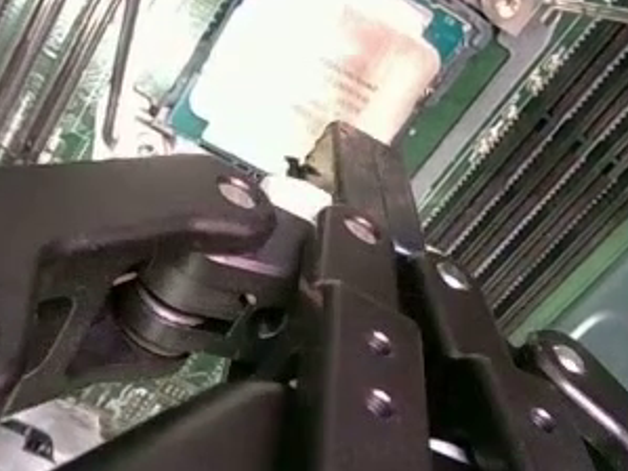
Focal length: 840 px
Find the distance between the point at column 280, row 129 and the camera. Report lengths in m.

roughly 0.182 metres

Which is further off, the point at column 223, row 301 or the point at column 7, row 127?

the point at column 7, row 127

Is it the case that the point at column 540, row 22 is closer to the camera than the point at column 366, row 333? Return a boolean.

false

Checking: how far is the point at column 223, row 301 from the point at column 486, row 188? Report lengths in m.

roughly 0.104 metres

